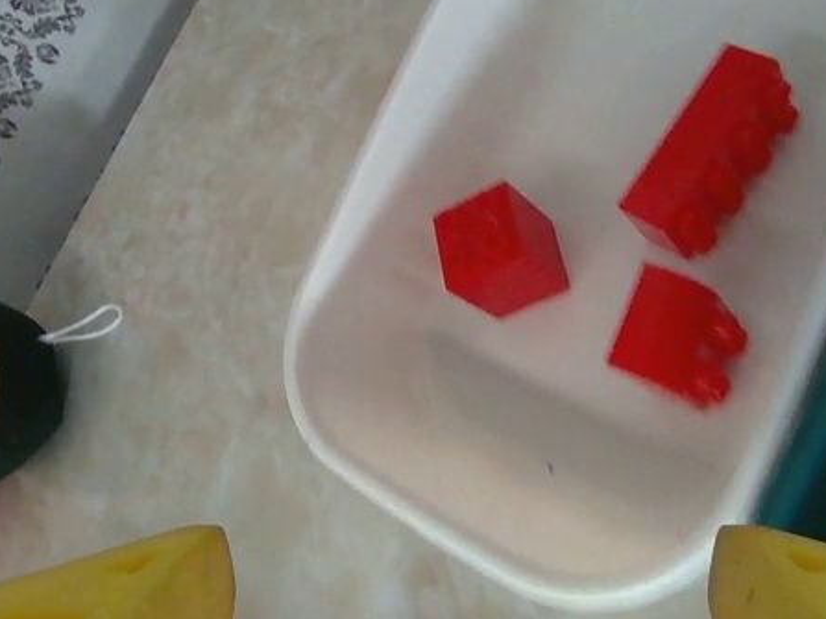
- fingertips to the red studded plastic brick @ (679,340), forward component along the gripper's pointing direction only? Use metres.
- I'd say 0.11 m.
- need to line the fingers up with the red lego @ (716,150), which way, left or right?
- Looks like right.
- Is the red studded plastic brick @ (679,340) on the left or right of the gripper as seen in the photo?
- Confirmed: right.
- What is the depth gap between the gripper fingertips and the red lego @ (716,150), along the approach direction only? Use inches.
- 6 in more.
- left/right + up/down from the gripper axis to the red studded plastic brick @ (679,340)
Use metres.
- It's 0.06 m right and 0.03 m down in the gripper's frame.
